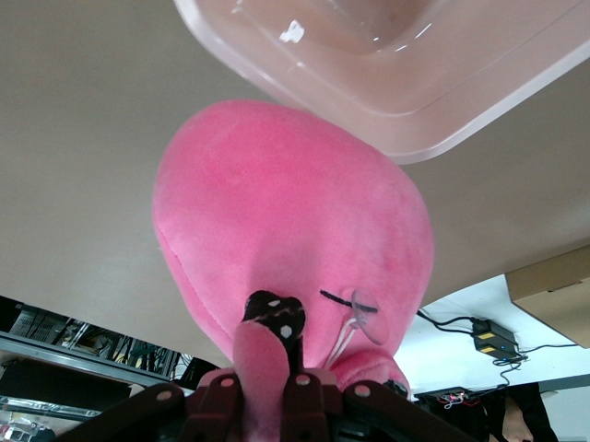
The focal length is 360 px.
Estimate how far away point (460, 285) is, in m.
0.69
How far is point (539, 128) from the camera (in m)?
0.41
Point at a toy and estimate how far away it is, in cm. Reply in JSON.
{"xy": [295, 221], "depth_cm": 18.5}
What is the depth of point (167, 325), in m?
0.99
